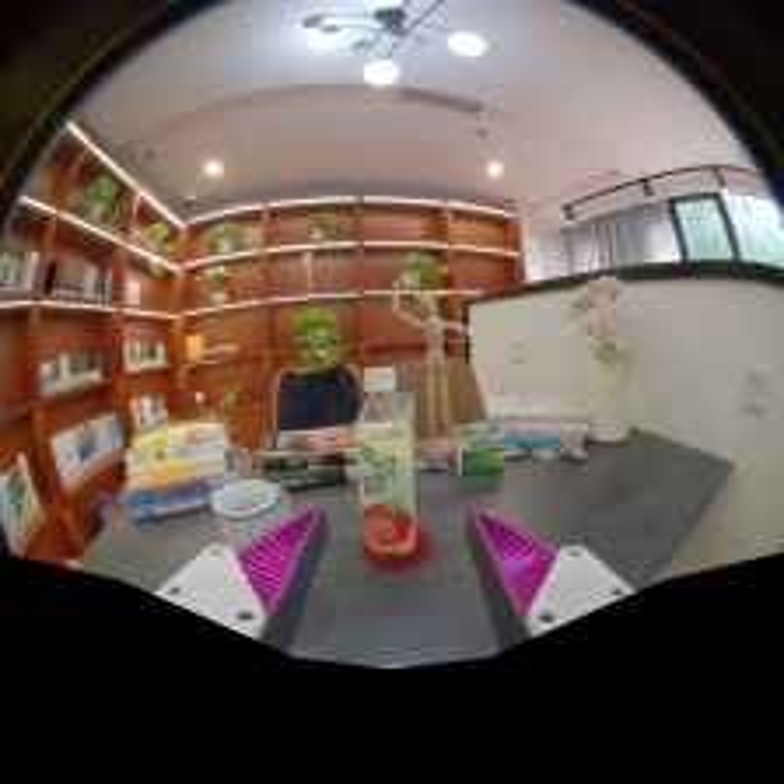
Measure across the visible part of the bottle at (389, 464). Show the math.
Physical size ≈ 5.2 cm
Edge pixels: (359, 466), (412, 464)
Apparent size = √((412 - 359)² + (466 - 464)²) = 53 px
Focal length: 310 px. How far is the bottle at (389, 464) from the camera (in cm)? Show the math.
Depth = focal length × physical size / apparent size = 310 × 5.2 / 53 = 30.4 cm
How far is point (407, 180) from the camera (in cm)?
221.3
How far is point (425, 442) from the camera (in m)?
0.654
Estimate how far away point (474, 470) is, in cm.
52.5
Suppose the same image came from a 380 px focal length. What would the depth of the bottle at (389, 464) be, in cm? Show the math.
Depth = focal length × physical size / apparent size = 380 × 5.2 / 53 = 37.3 cm
